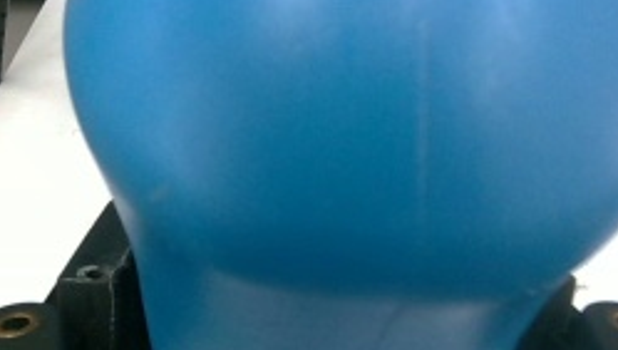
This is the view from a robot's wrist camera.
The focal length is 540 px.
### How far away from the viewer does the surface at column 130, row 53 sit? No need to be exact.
I'd say 46 millimetres.

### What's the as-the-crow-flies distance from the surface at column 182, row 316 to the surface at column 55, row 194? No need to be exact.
220 millimetres

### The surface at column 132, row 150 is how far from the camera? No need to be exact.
About 47 millimetres.

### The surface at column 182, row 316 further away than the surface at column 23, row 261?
No

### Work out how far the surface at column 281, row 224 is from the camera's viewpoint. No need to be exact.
Roughly 46 millimetres.

